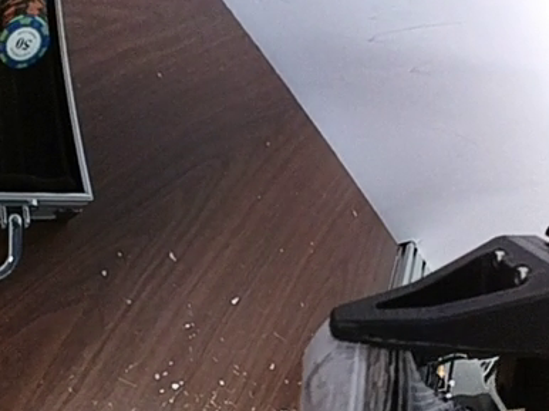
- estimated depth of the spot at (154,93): 43.8cm
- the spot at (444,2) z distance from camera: 60.7cm
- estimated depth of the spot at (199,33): 55.9cm
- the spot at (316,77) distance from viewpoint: 70.8cm
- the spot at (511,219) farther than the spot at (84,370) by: 44.1cm
